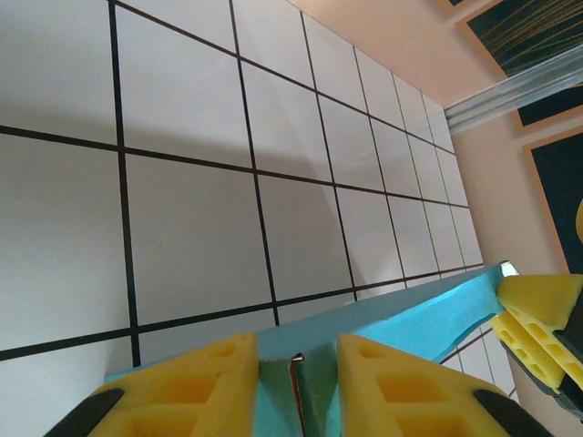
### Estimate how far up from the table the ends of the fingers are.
The drop is 123 mm.

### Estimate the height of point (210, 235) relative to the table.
Its height is 0 mm.

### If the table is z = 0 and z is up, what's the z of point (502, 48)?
It's 126 mm up.

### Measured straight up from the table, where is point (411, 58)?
Its height is 33 mm.

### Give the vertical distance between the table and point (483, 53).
It's 105 mm up.

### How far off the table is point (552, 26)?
It's 185 mm up.

